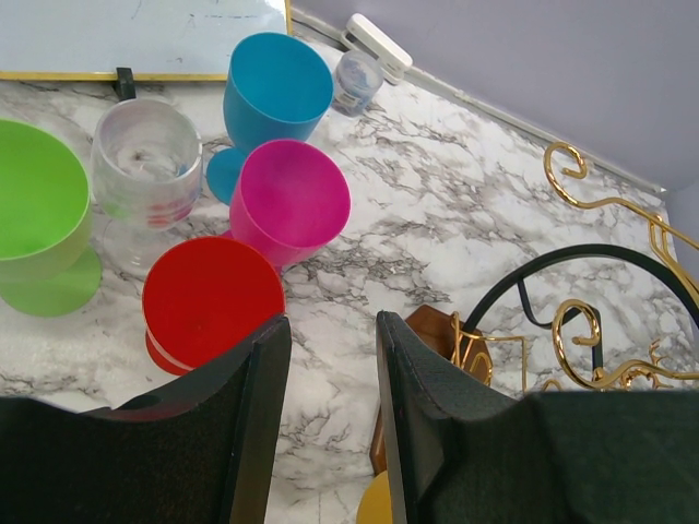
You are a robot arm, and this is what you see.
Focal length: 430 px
Is the small jar narrow enough for a parallel gripper with a 10 cm stroke?
(A) Yes (B) No
-> (A)
Is the whiteboard seen at x=51, y=38 to the left or right of the small jar in the image?
(A) right (B) left
-> (B)
